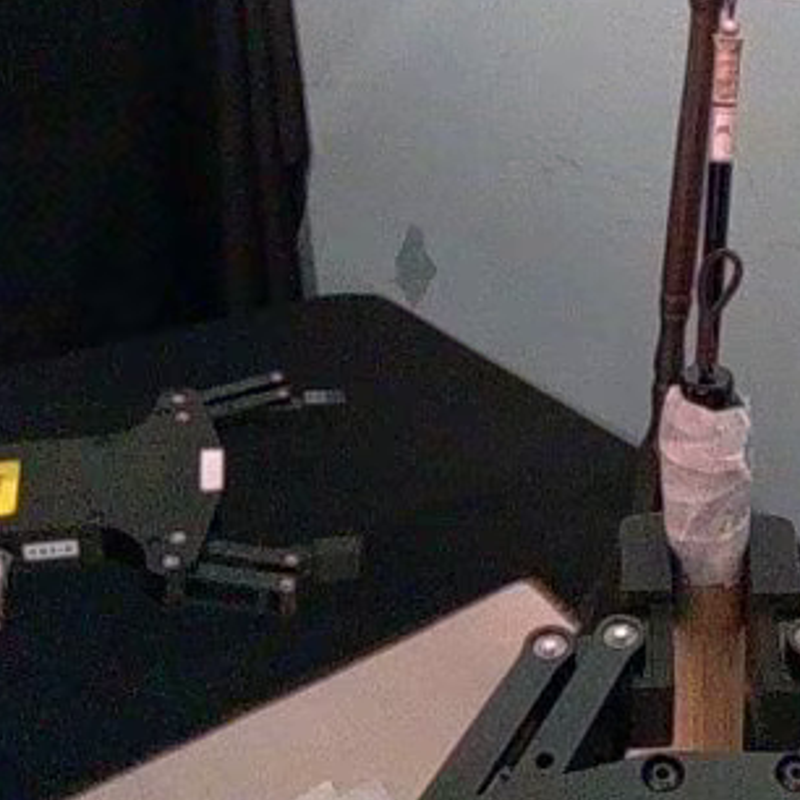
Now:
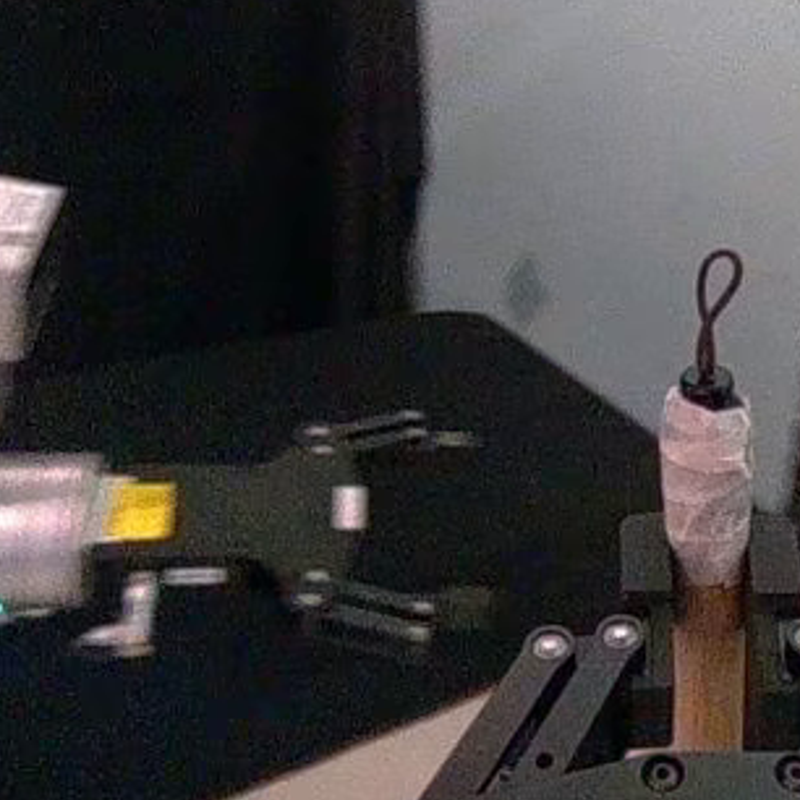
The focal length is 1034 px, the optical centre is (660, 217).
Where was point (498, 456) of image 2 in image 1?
[389, 428]
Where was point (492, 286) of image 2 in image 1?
[383, 265]
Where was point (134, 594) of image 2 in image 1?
out of view
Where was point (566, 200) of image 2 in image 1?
[445, 171]
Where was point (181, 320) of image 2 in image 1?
[60, 325]
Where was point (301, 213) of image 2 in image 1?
[180, 207]
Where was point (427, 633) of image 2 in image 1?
[296, 586]
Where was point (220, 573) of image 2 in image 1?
[73, 545]
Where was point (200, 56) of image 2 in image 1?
[57, 51]
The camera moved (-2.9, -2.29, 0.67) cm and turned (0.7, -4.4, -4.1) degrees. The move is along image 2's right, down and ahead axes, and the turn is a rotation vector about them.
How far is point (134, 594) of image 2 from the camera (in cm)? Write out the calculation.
In image 1: out of view, so can't triangulate
Depth ≈ 37.2 cm
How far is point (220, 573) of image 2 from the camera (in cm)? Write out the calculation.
In image 1: (73, 545)
Lens distortion: small
With the camera's turn undone = (73, 545) rotated by (-0.7, 4.4, 4.1) degrees = (151, 507)
Shift in x = 151 - 220 = -69 px
Pixels from centre = 151 - 660 = -509 px
Depth = (focal length · move right - pixels from centre · move ahead) / shift = (1034 · (-2.9) - (-509) · 0.67) / (-69) = (-2998.6 - (-341.03)) / (-69) = -2657.57 / (-69) = 38.5 cm
